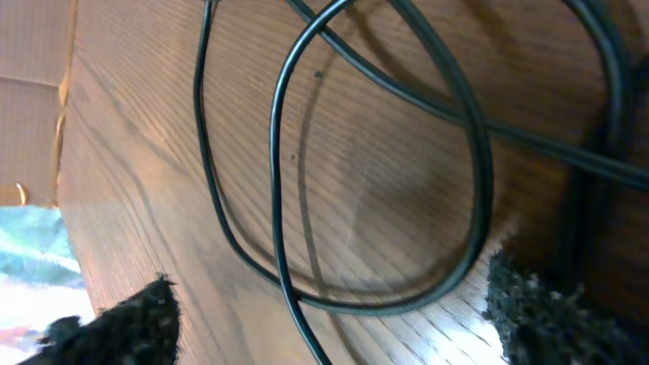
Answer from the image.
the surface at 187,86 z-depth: 23.6 centimeters
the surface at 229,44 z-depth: 19.9 centimeters
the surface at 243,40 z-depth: 18.9 centimeters
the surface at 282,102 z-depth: 15.3 centimeters
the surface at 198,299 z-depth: 22.3 centimeters
